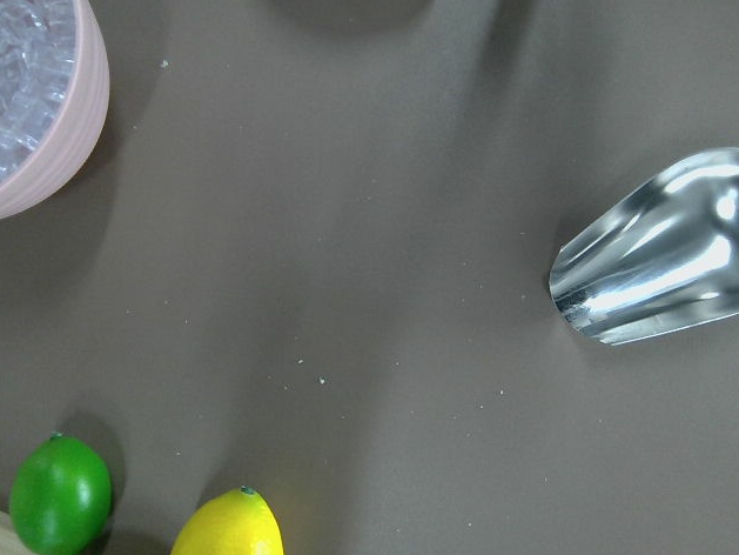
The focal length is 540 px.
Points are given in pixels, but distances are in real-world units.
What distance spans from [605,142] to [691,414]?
0.613ft

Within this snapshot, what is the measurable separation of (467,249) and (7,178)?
26.9 centimetres

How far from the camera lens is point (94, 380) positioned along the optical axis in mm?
368

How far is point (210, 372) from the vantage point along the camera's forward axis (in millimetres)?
365

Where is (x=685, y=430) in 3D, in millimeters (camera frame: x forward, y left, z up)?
(349, -204, -99)

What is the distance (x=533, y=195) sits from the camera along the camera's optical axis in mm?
366

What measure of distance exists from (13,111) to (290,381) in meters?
0.230

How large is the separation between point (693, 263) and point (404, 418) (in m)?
0.205

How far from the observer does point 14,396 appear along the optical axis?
369mm

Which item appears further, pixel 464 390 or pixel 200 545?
pixel 464 390

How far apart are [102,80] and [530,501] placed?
1.214 feet

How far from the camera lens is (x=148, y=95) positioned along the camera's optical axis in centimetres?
38.2

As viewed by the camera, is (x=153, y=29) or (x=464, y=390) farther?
(x=153, y=29)

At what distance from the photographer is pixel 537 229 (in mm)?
364

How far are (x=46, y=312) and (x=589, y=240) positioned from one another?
1.196ft

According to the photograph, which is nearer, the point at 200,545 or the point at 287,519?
the point at 200,545

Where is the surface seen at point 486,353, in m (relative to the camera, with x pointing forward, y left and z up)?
(0.359, -0.078, -0.050)

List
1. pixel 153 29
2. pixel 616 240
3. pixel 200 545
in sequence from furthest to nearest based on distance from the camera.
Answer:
pixel 153 29 → pixel 616 240 → pixel 200 545

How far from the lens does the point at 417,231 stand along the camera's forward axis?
0.367 meters

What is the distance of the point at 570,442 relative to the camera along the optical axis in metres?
0.352

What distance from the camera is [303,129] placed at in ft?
1.231

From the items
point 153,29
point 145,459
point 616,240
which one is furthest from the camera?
point 153,29

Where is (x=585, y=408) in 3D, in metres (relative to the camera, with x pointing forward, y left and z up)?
(0.353, -0.141, -0.085)
